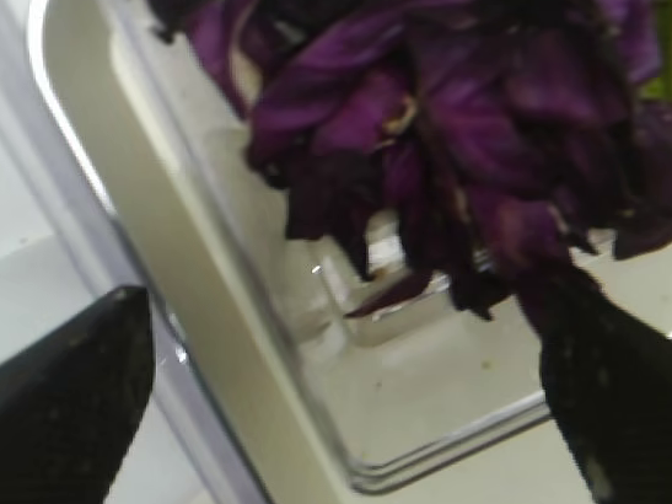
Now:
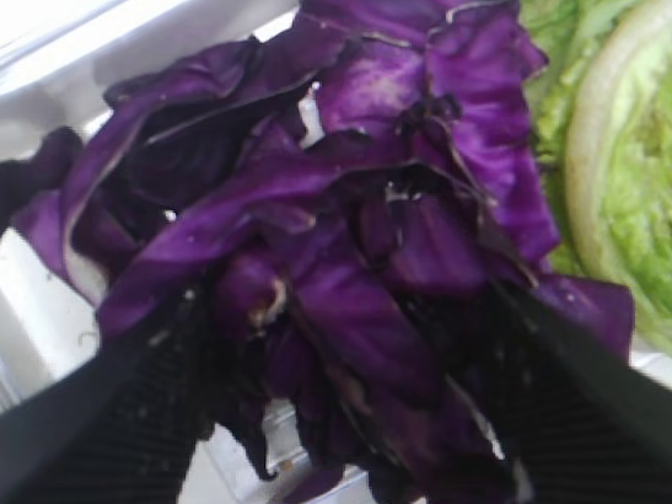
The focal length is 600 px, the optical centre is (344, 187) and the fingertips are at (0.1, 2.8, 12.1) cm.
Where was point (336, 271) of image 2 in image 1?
[465, 84]
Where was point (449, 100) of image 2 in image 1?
out of view
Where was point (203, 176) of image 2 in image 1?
out of view
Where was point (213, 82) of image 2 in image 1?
out of view
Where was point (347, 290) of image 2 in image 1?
[473, 103]
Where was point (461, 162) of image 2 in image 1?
out of view
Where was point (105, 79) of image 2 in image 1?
out of view
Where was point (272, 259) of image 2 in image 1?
[407, 74]
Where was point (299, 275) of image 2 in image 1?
[434, 85]
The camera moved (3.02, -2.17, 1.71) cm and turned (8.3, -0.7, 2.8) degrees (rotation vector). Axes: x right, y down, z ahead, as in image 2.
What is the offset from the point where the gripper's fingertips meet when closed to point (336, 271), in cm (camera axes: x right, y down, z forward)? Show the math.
Same point in image 1: (465, 84)
Lens distortion: small
Corrected for the turn = (465, 84) rotated by (-8.3, 0.7, -2.8) degrees = (468, 166)
Disparity in x = 468 - 336 = 132 px
Pixels from centre = 468 - 344 = 124 px
Depth = (focal length * move right - pixels from centre * move ahead) / disparity = (600 * 3.02 - 124 * 1.71) / 132 = (1812 - 212.04) / 132 = 1599.96 / 132 = 12.1 cm
Right of the camera = (x - centre x) * depth / focal length = (336 - 344) * 12.1 / 600 = -0.2 cm
Down from the camera = (y - centre y) * depth / focal length = (271 - 187) * 12.1 / 600 = 1.7 cm
Offset = (right, down, depth) - fingertips = (-0.2, 1.7, 12.1) - (0.1, 2.8, 12.1) = (-0.3, -1.1, 0.0) cm
Between the fingers? maybe
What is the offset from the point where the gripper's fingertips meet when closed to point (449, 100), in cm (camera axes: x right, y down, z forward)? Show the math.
Same point in image 1: out of view, so can't triangulate
Depth by eye ≈ 12.8 cm
Right of the camera = (x - centre x) * depth / focal length = (449 - 344) * 12.8 / 600 = 2.2 cm
Down from the camera = (y - centre y) * depth / focal length = (100 - 187) * 12.8 / 600 = -1.9 cm
Offset = (right, down, depth) - fingertips = (2.2, -1.9, 12.8) - (0.1, 2.8, 12.1) = (2.1, -4.7, 0.7) cm
Between the fingers? no
